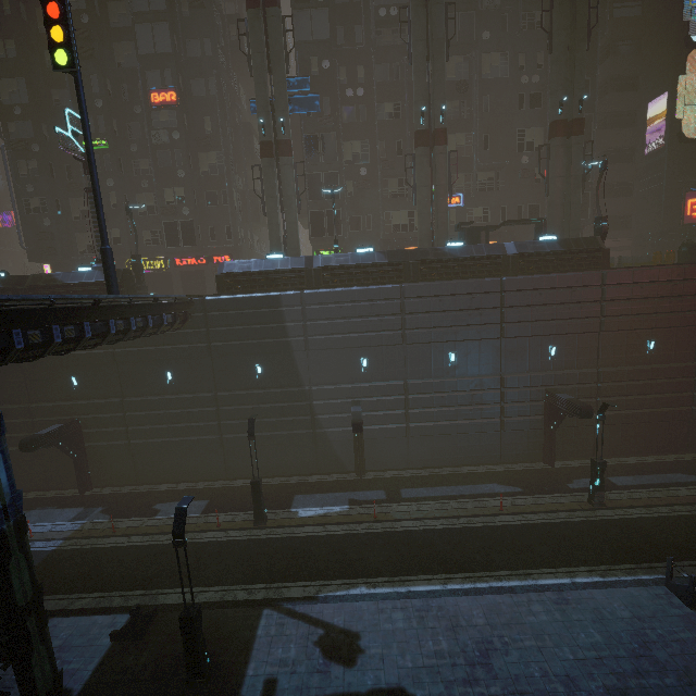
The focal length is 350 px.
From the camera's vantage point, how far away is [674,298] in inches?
825

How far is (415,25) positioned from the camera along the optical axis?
22.6 m

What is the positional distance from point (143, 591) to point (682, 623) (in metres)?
19.9

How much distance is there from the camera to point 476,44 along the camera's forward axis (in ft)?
94.7

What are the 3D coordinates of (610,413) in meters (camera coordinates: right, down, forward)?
(16.60, 4.16, 22.00)

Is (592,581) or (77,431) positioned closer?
(592,581)

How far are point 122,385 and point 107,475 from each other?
20.9 feet

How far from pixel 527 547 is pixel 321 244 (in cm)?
2626

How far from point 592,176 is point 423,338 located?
873 inches

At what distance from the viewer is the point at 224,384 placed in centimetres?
2205

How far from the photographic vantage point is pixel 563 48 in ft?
74.7

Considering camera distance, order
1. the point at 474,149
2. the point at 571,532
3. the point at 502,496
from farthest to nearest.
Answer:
1. the point at 474,149
2. the point at 502,496
3. the point at 571,532

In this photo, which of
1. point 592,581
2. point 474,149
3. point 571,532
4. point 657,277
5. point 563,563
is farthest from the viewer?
point 474,149

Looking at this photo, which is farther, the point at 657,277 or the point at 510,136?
the point at 510,136

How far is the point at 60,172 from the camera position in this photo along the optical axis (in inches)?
1208

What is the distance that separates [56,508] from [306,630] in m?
18.3

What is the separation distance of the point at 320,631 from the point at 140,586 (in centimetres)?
813

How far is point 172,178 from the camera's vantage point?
2931 centimetres

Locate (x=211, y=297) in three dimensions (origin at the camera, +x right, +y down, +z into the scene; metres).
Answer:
(-8.26, -3.06, 21.06)

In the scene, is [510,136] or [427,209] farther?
[510,136]

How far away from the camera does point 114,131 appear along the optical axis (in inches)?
1161

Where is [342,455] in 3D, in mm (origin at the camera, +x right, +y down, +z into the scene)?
(-391, 6998, 22734)

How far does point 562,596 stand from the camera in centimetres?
1291
